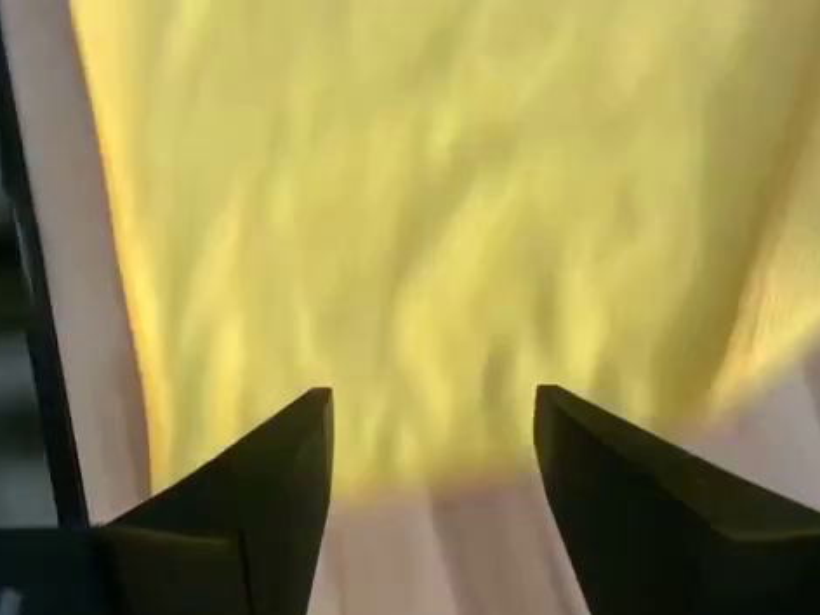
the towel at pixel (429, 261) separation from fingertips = 11 cm
